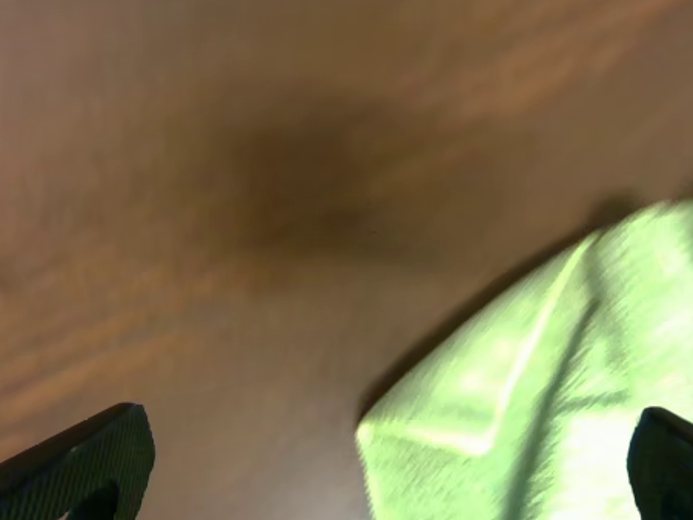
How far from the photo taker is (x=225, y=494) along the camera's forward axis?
0.762 ft

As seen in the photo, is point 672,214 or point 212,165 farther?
point 212,165

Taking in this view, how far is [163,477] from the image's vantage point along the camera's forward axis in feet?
0.774

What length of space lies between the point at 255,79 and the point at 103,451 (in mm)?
221

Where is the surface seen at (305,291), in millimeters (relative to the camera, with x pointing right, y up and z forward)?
(-20, -15, 245)

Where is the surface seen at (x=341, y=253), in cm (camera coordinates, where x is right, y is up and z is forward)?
(-0.2, 0.3, 24.6)

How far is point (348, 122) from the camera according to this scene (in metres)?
0.257

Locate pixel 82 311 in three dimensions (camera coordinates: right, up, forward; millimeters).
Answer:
(-128, -25, 252)

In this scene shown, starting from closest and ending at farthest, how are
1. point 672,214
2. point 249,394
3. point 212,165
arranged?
1. point 672,214
2. point 249,394
3. point 212,165

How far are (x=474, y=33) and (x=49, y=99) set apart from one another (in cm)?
22.7

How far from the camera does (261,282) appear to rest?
0.810ft

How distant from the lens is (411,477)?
21.9 centimetres

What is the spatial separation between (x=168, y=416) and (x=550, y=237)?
0.202m

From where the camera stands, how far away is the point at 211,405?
23.9 centimetres

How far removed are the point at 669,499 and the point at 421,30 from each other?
0.246 m

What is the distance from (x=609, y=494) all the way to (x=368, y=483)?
10.4 cm

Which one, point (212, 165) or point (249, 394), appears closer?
point (249, 394)

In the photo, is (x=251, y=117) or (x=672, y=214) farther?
(x=251, y=117)

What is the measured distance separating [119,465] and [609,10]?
299mm

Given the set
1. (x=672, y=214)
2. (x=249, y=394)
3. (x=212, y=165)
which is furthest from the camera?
(x=212, y=165)

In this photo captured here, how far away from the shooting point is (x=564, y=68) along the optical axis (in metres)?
0.252

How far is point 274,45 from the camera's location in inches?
10.53

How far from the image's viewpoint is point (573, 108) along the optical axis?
0.248 m
